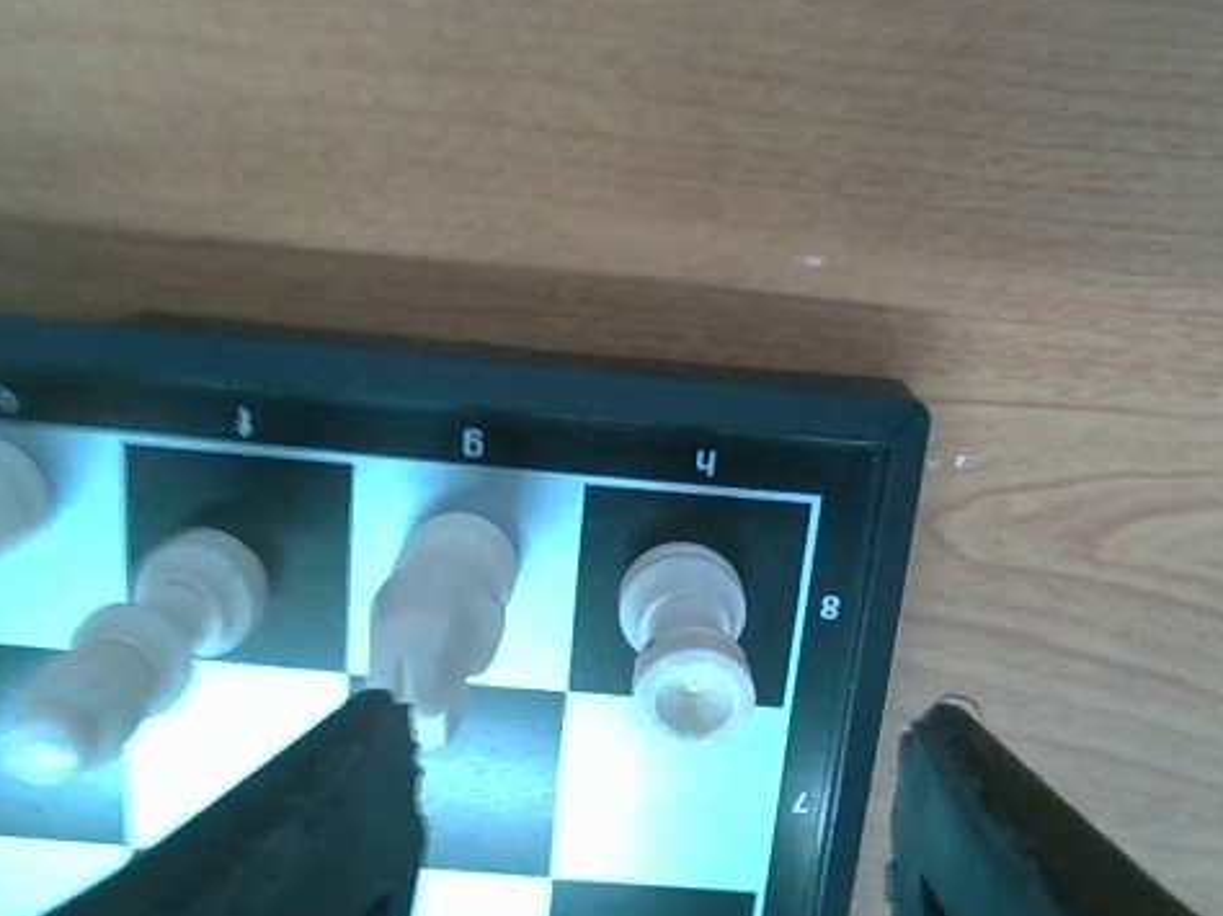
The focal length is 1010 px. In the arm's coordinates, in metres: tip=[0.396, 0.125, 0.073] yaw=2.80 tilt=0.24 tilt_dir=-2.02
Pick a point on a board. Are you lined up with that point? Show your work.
Board: pixel (607, 857)
Where the gripper would land: (664, 667)
Offset right in the image: about -0.008 m
Offset up in the image: about -0.046 m
Image right, in the arm's axes = (cos(yaw), sin(yaw)) = (cos(2.80), sin(2.80)) = (-0.942, 0.335)
Image up, in the arm's axes = (-sin(yaw), cos(yaw)) = (-0.335, -0.942)
Move = offset right * image right + offset up * image up = -0.008 * (-0.942, 0.335) + (-0.046) * (-0.335, -0.942) = (0.023, 0.041) m
Goal = tip + move = (0.396, 0.125) + (0.023, 0.041) = (0.419, 0.166) m
Length of the move = sqrt(0.023^2 + 0.041^2) = 0.047 m
Lined up (within 0.02 m)? 0.047 >= 0.02, so no
